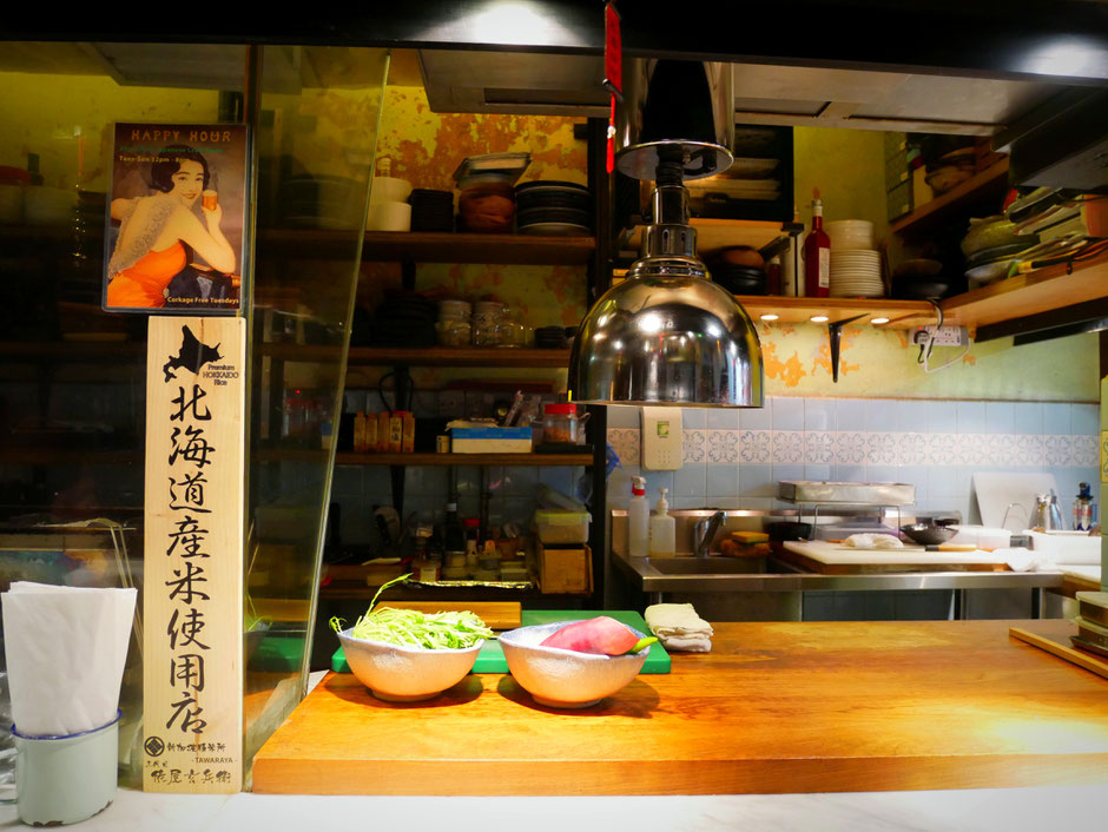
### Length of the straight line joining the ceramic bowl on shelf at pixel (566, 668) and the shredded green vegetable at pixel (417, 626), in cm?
~19.8 centimetres

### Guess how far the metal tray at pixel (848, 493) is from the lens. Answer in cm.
~224.1 centimetres

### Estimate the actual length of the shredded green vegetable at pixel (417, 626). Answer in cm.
~19.6 centimetres

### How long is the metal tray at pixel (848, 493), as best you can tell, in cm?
~33.7 centimetres

